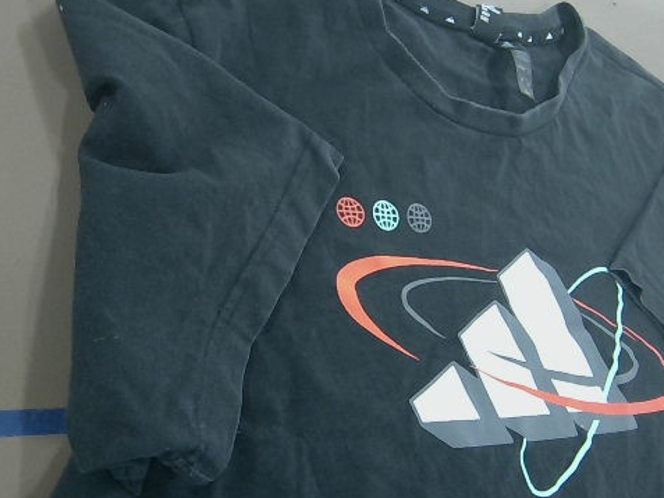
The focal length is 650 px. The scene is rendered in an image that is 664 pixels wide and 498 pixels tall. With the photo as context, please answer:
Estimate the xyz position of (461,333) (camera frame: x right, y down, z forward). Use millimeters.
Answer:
(72, 47, 364)

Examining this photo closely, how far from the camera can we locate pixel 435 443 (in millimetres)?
333

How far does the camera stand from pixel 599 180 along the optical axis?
0.466 m

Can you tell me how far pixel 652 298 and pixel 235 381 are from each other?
12.22 inches

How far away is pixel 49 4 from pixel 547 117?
31.8 centimetres

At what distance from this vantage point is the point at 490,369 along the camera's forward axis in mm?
366

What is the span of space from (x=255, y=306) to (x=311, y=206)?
6.7cm

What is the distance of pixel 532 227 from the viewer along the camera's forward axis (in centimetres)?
41.7

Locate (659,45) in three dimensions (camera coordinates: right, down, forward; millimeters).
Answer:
(281, -176, 572)

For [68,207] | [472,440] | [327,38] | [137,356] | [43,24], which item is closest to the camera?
[137,356]

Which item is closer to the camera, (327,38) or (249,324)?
(249,324)

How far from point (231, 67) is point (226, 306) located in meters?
0.133

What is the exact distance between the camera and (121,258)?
26.6 cm

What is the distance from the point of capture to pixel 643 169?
1.631 ft

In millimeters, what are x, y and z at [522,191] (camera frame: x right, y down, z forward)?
(122, -37, 422)

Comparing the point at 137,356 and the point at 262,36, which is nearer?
the point at 137,356

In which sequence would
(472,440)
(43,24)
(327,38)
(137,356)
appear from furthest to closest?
(327,38), (472,440), (43,24), (137,356)

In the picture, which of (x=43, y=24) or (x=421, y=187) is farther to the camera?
(x=421, y=187)

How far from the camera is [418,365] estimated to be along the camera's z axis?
343 mm

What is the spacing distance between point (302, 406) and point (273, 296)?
0.176ft

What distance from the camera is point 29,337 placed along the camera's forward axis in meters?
0.255

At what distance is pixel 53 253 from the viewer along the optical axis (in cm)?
27.1

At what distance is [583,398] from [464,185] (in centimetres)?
14.7
